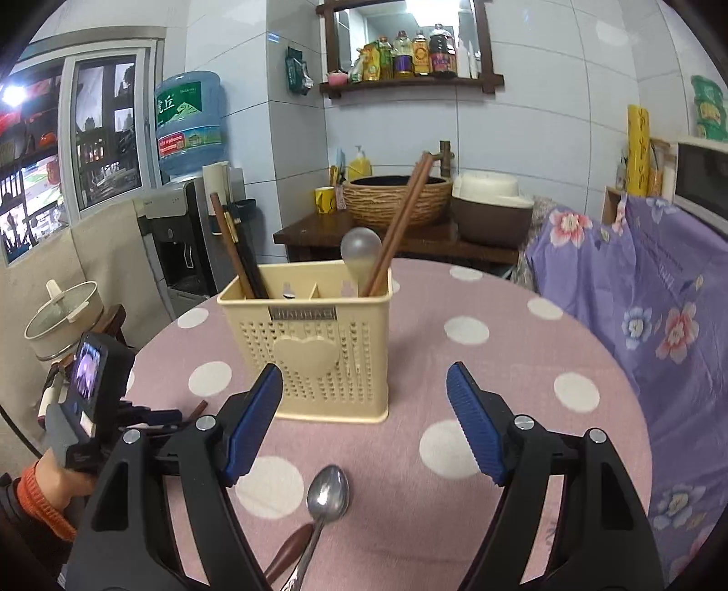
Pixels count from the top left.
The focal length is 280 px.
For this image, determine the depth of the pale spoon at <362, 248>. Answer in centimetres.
24.1 centimetres
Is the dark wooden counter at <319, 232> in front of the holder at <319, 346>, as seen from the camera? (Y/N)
N
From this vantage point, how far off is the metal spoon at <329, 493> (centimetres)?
18.8 centimetres
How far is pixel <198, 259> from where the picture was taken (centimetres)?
83.3 centimetres
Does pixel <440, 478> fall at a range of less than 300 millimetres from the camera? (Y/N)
Y
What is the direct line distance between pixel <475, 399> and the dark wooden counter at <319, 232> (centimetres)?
86.5 centimetres
